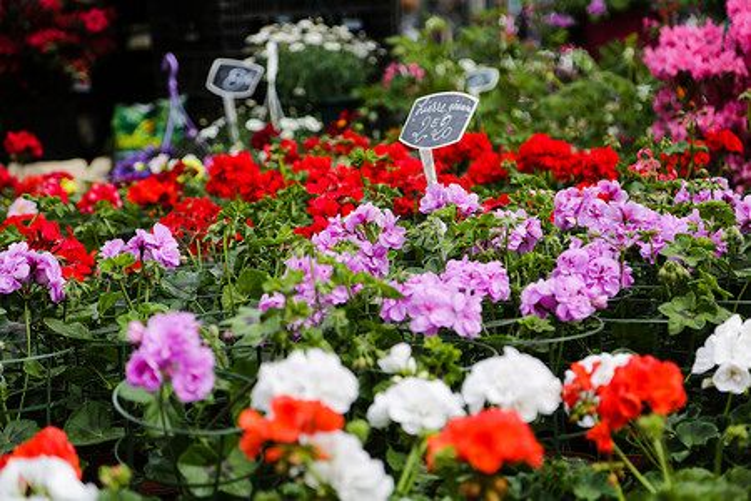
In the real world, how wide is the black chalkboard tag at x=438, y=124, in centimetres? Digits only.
10.5
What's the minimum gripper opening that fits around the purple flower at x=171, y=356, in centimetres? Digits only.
9.2
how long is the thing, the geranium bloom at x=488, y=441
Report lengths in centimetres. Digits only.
9.1
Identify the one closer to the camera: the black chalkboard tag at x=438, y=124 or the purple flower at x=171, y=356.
purple flower
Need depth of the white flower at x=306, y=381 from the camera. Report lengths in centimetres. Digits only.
115.2
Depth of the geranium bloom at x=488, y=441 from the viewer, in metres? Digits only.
1.104
